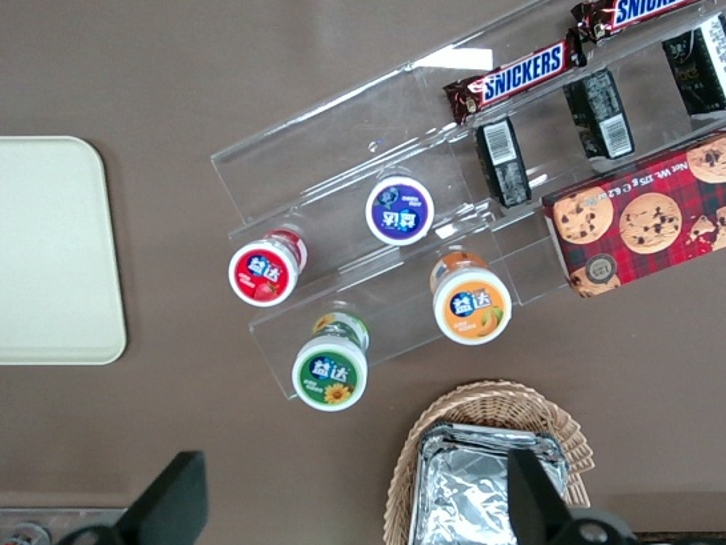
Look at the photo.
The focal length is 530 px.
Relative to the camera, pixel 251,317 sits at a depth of 60.2 centimeters.
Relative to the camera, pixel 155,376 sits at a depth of 62.9 centimeters.
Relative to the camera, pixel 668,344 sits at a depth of 58.2 centimeters.
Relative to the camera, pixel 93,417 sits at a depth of 64.7 centimeters.
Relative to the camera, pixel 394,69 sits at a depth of 53.7 centimeters.
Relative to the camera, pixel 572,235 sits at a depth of 40.2 centimeters.
